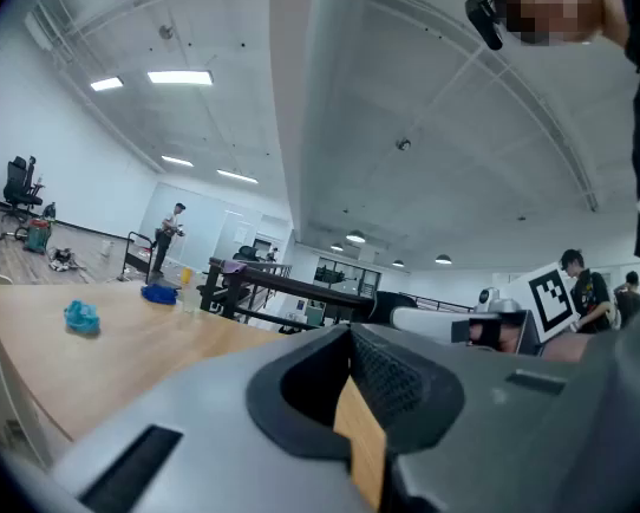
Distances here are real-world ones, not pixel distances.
### distance from the spot at pixel 293,200 to the spot at pixel 485,175?
3.72 m

### Which of the spot at pixel 183,251 and the spot at pixel 426,89 is at the greater distance from the camera?
the spot at pixel 183,251

### If you stretched a string from the spot at pixel 415,183 straight to the spot at pixel 426,89, how long would it be?
2.12 m

### Could you tell me how far apart the spot at pixel 183,251 and the spot at pixel 262,213 really are?
2.75 m

### Which is the more faraway one, the spot at pixel 415,183 or the spot at pixel 485,175?
the spot at pixel 415,183

### Of the spot at pixel 293,200 and the spot at pixel 262,213, which has the smaller depth?
the spot at pixel 293,200

### From the camera's point of view, is the spot at pixel 236,168 more than 10 m away? Answer yes or no.
no

